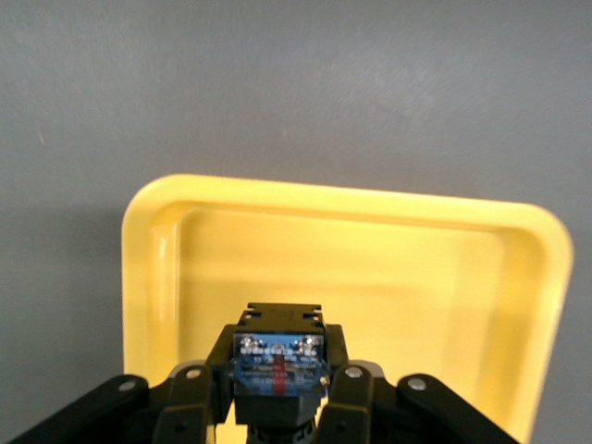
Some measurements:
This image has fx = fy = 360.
In camera coordinates, the shallow yellow plastic tray near column 370, row 269 has a depth of 24 cm.
The distance between the lens and the spot at pixel column 376, row 132 is 23 cm.
Along the camera's viewing axis, the spot at pixel column 178, row 19 is 21 cm out.
The spot at pixel column 78, row 134 appears at a camera distance of 22 cm.
Relative to the camera, the spot at pixel column 186, row 277 sits at a depth of 24 cm.
The photo places the spot at pixel column 277, row 344 at a depth of 14 cm.
The Euclidean distance from the spot at pixel column 78, row 134 to the shallow yellow plastic tray near column 370, row 269 measures 21 cm.
From the viewpoint of this photo, the spot at pixel column 199, row 287 is 24 cm away.
